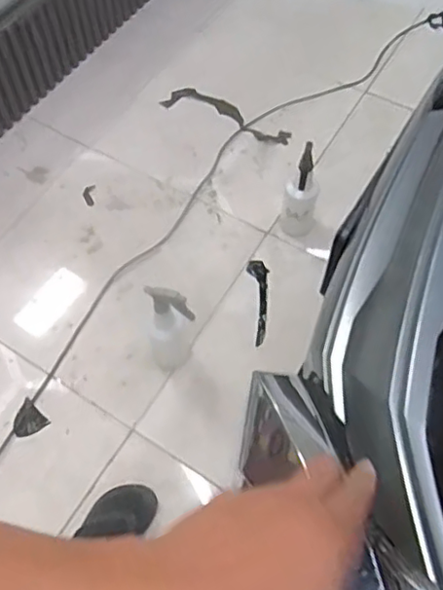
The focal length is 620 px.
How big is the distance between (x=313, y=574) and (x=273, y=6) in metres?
1.996

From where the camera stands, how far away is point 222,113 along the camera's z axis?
5.931ft

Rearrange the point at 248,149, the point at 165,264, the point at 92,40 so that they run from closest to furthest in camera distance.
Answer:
1. the point at 165,264
2. the point at 248,149
3. the point at 92,40

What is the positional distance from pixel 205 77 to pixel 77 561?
1769 millimetres

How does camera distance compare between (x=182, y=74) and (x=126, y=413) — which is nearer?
(x=126, y=413)

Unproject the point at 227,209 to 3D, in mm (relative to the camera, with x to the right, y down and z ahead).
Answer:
(15, -226, 1626)

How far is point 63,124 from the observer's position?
1717 millimetres

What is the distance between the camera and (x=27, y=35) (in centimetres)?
158.2

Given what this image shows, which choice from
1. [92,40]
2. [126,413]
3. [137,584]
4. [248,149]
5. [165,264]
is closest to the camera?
[137,584]

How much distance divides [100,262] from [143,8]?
1.008 m

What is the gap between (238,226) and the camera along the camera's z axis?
5.256ft

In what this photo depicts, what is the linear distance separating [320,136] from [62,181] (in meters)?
0.745

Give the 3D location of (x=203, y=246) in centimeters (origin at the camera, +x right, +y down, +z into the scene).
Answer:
(-4.5, -12.3, 156.1)

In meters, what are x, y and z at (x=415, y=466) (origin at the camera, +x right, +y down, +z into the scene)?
(0.116, 0.102, 0.390)

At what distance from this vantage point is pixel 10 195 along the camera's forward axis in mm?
1643

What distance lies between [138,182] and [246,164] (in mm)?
309

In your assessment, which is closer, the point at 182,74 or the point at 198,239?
the point at 198,239

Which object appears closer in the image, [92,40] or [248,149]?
[248,149]

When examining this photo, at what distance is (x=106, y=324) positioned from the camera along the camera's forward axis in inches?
57.74

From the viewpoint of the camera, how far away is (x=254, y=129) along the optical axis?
70.18 inches

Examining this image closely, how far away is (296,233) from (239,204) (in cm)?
17.2

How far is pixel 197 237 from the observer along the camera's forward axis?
1.576 metres

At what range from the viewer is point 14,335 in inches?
57.69
